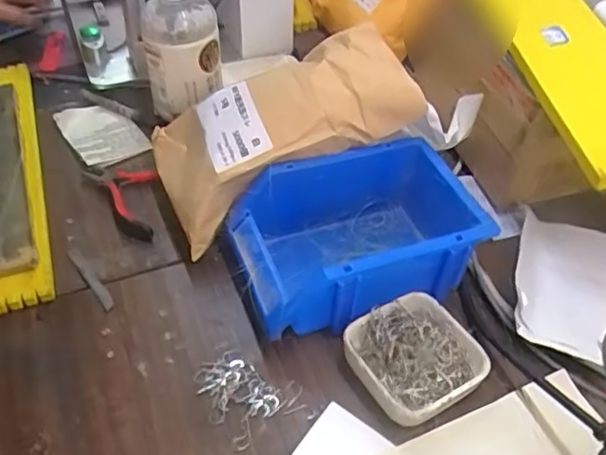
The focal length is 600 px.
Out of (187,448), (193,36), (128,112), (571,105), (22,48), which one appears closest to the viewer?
(187,448)

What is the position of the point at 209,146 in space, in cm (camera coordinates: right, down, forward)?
(-7.7, -6.7, 48.8)

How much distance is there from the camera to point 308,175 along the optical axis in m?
0.485

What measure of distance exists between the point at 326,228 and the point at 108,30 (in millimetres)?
422

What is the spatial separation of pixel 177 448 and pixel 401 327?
0.176m

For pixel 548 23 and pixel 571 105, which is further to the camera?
pixel 548 23

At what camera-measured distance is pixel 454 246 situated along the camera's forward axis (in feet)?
1.425

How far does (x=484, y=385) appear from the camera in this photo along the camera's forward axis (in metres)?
0.429

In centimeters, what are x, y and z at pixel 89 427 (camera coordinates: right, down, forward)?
(-14.4, 13.5, 40.3)

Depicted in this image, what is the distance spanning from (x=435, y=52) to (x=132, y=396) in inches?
18.88

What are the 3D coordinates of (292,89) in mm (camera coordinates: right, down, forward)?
(-9, -112, 479)

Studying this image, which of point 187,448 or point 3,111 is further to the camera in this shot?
point 3,111

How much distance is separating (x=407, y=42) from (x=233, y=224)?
1.148 ft

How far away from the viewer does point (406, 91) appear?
1.541 ft

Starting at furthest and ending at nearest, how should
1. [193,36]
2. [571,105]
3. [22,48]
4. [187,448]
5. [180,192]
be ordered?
[22,48] → [193,36] → [180,192] → [571,105] → [187,448]

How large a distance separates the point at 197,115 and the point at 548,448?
1.215ft

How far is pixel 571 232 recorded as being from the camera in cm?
52.5

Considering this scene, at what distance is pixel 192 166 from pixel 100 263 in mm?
112

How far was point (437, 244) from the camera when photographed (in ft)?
1.403

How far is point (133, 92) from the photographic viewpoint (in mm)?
675

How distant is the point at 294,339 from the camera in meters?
0.456

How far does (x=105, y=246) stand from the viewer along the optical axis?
1.675 feet

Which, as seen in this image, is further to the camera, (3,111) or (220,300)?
(3,111)
